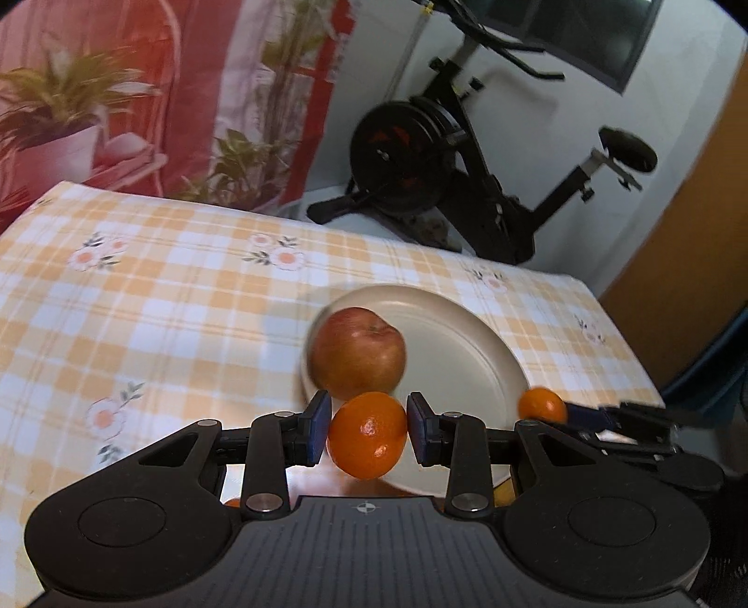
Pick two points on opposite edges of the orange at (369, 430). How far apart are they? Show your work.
True size: about 3.9 cm
Edges: (348, 474), (388, 394)
Size in the image = sqrt((388 - 348)^2 + (474 - 394)^2) = 89 px
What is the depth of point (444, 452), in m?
0.104
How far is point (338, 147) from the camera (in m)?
1.417
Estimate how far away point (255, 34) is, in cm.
47.8
